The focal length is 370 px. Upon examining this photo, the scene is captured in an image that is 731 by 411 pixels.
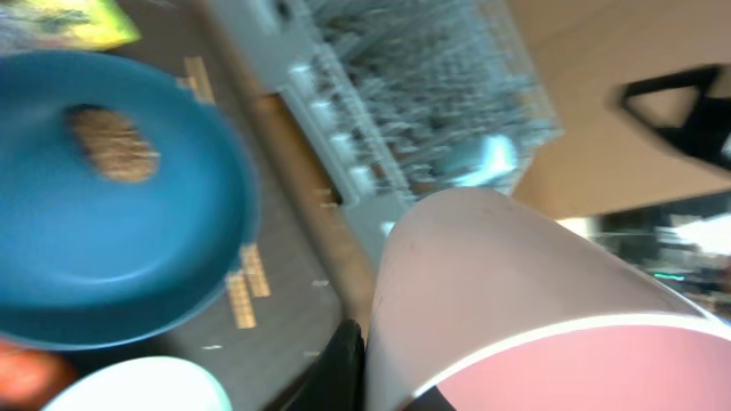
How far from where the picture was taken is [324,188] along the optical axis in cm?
43.5

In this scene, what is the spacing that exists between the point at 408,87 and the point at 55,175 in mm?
442

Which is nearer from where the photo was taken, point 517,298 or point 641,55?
point 517,298

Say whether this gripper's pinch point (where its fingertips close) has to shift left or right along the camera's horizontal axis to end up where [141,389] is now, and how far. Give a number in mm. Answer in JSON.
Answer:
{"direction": "left", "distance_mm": 149}

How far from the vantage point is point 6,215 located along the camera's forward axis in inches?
9.60

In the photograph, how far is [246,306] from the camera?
1.121ft

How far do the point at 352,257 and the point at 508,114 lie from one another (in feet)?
1.537

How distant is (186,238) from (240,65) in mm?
194

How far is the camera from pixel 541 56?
30.49 inches

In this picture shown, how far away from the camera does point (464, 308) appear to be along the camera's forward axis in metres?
0.065

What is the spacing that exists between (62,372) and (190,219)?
0.134 meters

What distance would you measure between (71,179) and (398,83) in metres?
0.413

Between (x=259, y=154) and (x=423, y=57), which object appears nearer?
(x=259, y=154)

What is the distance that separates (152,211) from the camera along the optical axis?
0.999ft

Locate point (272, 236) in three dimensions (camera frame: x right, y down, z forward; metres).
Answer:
(-0.097, 0.031, 0.375)

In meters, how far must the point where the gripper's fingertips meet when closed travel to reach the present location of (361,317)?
0.348

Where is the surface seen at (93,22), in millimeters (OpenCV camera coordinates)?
(-224, -150, 299)

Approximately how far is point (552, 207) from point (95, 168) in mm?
907

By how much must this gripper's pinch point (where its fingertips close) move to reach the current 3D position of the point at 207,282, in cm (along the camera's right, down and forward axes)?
(-12.4, 2.6, 19.3)

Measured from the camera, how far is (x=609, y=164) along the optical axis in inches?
31.24

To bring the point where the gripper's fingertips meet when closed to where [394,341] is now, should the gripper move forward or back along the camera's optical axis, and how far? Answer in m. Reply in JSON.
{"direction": "back", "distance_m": 0.026}

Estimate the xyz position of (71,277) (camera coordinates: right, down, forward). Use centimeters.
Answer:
(-21.1, 5.1, 26.1)

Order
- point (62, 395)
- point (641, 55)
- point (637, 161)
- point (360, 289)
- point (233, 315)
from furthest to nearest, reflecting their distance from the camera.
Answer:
1. point (637, 161)
2. point (641, 55)
3. point (360, 289)
4. point (233, 315)
5. point (62, 395)

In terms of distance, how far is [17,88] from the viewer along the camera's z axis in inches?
9.51

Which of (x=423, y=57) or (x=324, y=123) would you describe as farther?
(x=423, y=57)

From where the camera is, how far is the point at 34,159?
0.854ft

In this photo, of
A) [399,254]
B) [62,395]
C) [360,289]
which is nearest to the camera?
[399,254]
